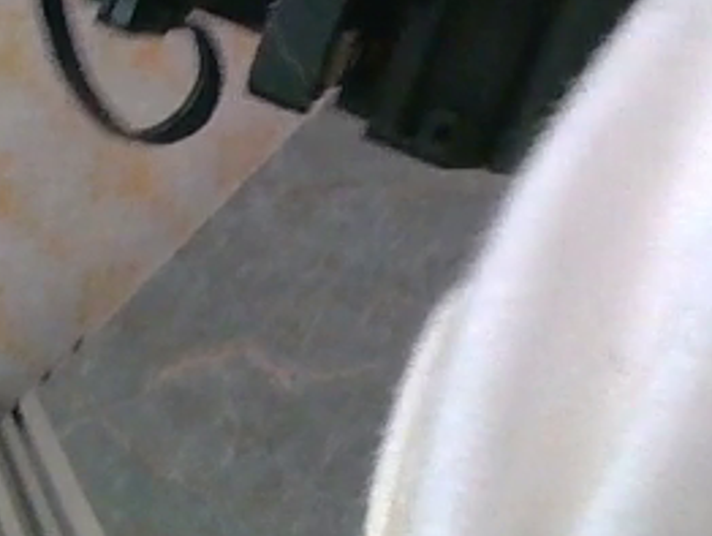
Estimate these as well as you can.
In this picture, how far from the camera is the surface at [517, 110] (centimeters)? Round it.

17 cm

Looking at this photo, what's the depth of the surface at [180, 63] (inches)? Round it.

30 in

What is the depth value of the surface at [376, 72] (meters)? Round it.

0.17 m

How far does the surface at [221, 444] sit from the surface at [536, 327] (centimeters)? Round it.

51 cm

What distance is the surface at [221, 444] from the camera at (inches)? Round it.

22 in

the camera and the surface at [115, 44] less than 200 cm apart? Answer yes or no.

Yes

